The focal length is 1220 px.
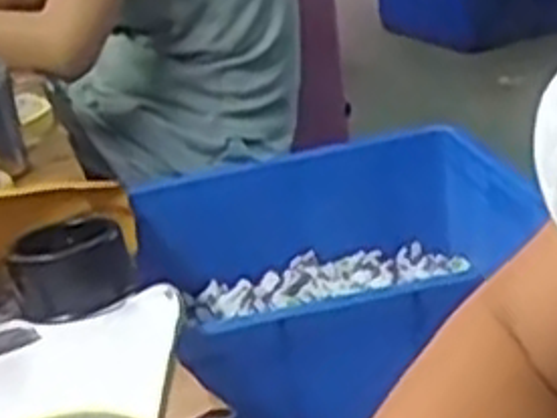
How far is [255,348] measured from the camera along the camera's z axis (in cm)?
107.7

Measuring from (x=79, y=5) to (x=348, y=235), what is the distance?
1.480ft

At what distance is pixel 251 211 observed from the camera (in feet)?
5.242

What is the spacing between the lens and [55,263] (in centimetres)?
74.8

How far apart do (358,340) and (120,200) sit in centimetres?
39.4

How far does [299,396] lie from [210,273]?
1.435 ft

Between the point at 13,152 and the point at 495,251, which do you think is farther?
the point at 495,251

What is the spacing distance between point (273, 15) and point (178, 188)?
0.281 m

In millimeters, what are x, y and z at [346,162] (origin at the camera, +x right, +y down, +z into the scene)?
(90, -61, 1619)

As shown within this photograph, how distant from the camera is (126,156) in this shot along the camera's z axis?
159.5 centimetres

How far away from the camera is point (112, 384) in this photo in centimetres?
76.2

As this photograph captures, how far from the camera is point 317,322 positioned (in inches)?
43.32

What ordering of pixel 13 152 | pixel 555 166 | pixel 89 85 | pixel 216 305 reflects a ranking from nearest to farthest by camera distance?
pixel 555 166, pixel 13 152, pixel 216 305, pixel 89 85

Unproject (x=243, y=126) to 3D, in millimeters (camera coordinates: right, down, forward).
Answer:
(-48, -112, 1665)

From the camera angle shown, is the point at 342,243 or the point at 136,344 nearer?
the point at 136,344

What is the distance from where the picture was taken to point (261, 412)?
1113 mm

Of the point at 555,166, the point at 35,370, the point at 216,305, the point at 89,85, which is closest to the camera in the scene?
the point at 555,166

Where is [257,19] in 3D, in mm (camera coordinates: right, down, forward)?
(-28, -258, 1679)

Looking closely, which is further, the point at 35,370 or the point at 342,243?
the point at 342,243

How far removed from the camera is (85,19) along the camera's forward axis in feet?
5.190

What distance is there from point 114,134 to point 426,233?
432mm

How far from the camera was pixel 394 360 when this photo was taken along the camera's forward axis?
3.878 feet

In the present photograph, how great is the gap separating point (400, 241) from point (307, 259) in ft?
0.421
